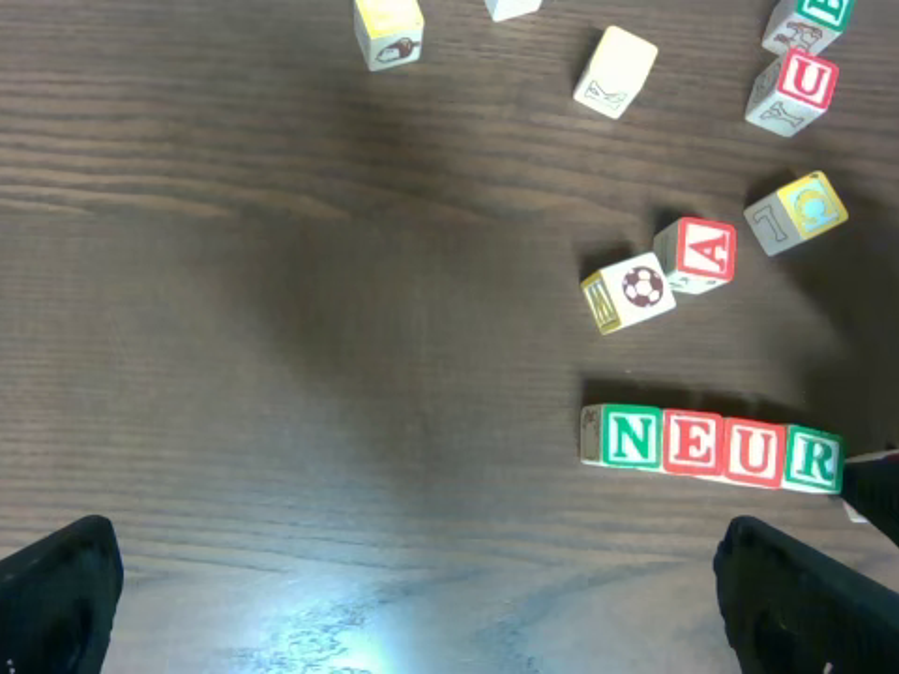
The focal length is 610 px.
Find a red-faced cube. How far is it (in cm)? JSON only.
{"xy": [697, 242], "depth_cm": 30.6}
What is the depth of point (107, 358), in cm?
30.6
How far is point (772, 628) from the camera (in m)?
0.078
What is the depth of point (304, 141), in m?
0.333
